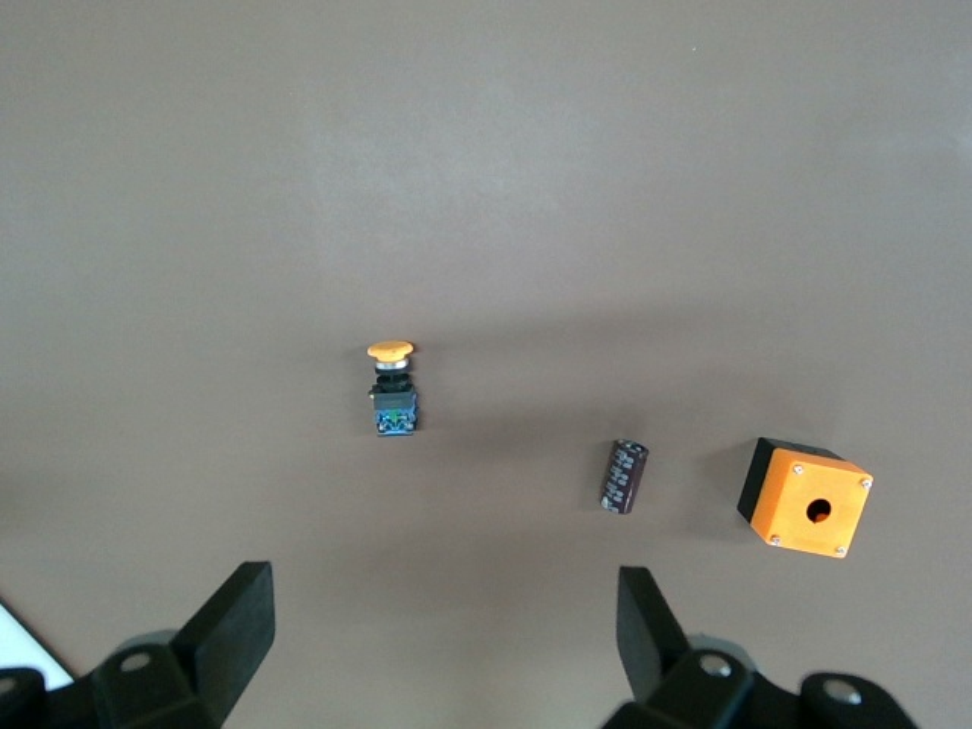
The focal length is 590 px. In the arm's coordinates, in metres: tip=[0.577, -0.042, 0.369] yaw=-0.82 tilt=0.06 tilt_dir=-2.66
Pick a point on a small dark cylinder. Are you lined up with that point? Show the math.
Small dark cylinder: at (626, 467)
Where the gripper would land: (480, 361)
Gap right in the picture ≈ 0.128 m
Gap up in the picture ≈ -0.093 m
Picture right, in the arm's axes = (cos(yaw), sin(yaw)) = (cos(-0.82), sin(-0.82)) = (0.682, -0.731)
Picture up, in the arm's axes = (-sin(yaw), cos(yaw)) = (0.731, 0.682)
Move = gap right · picture right + gap up · picture up = 0.128 · (0.682, -0.731) + (-0.093) · (0.731, 0.682) = (0.019, -0.157) m
Target = tip + move = (0.577, -0.042) + (0.019, -0.157) = (0.596, -0.199) m
Distance to move = √(0.019² + (-0.157)²) = 0.158 m
Lined up (within 0.02 m)? 0.158 ≥ 0.02, so no
